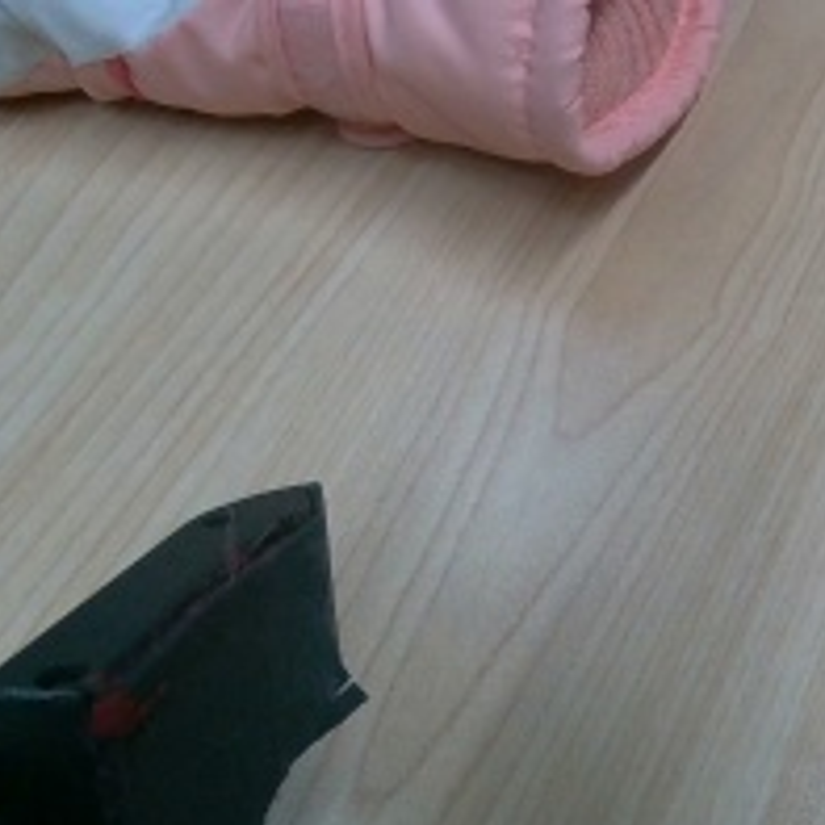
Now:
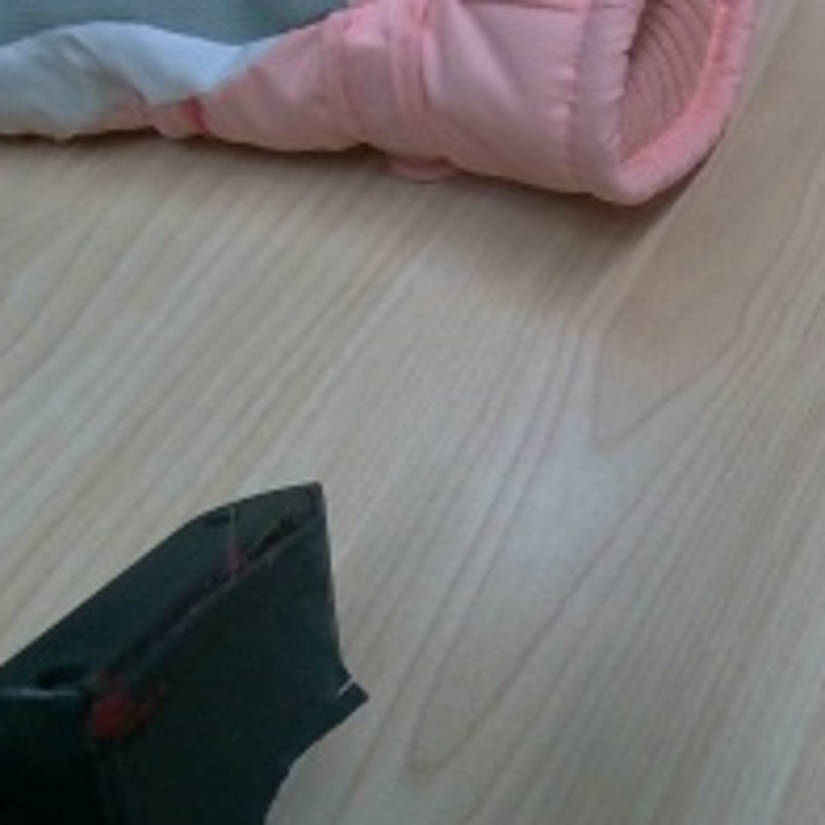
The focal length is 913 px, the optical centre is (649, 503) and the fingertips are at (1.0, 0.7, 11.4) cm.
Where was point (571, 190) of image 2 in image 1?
[531, 159]
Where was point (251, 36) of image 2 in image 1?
out of view
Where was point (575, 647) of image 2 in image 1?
[537, 660]
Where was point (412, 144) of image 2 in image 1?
[358, 108]
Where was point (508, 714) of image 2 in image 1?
[464, 735]
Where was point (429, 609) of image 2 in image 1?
[379, 619]
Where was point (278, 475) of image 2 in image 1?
[218, 473]
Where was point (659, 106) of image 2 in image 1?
[627, 66]
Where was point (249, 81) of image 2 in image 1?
[179, 38]
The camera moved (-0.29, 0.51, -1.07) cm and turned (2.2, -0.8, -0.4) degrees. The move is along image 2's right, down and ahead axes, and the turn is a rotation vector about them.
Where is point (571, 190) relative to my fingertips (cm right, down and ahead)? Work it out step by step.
In image 1: (531, 159)
Lens distortion: small
Without the rotation = (531, 159) rotated by (-2.2, 0.8, 0.4) degrees = (548, 198)
Disparity in x = 548 - 571 = -23 px
Pixels from centre = 548 - 649 = -101 px
Depth = (focal length × move right - pixels from centre × move ahead) / disparity = (913 × (-0.29) - (-101) × (-1.07)) / (-23) = (-264.77 - 108.07) / (-23) = -372.84 / (-23) = 16.2 cm
Right of the camera = (x - centre x) × depth / focal length = (571 - 649) × 16.2 / 913 = -1.4 cm
Down from the camera = (y - centre y) × depth / focal length = (190 - 503) × 16.2 / 913 = -5.6 cm
From the fingertips = (right, down, depth) - fingertips = (-1.4, -5.6, 16.2) - (1.0, 0.7, 11.4) = (-2.4, -6.3, 4.8) cm
Is that point where the fingertips would close? no
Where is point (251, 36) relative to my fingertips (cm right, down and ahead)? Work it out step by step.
In image 1: out of view, so can't triangulate
Depth by eye ≈ 17.8 cm
Right of the camera = (x - centre x) × depth / focal length = (251 - 649) × 17.8 / 913 = -7.8 cm
Down from the camera = (y - centre y) × depth / focal length = (36 - 503) × 17.8 / 913 = -9.1 cm
From the fingertips = (right, down, depth) - fingertips = (-7.8, -9.1, 17.8) - (1.0, 0.7, 11.4) = (-8.8, -9.8, 6.4) cm
Is that point where the fingertips would close? no
